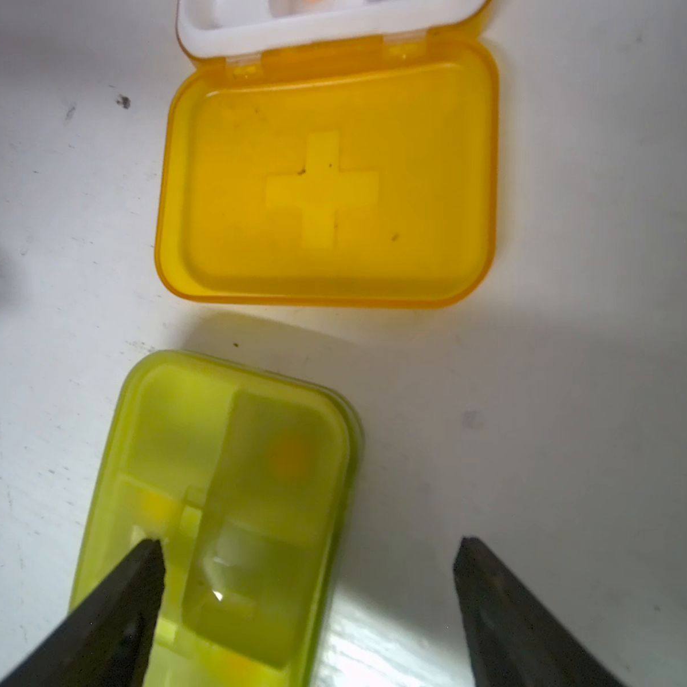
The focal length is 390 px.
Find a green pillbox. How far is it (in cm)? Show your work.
Pixel: (230, 452)
Edge pixels: (92, 502), (335, 556)
Size in the image = sqrt((335 - 92)**2 + (556 - 502)**2) = 249 px
Real size ~ 7.1 cm
Distance = focal length * real size / size in the image = 390 * 7.1 / 249 = 11.1 cm
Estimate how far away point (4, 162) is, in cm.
15.1
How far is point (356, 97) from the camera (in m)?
0.119
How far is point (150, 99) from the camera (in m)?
0.138
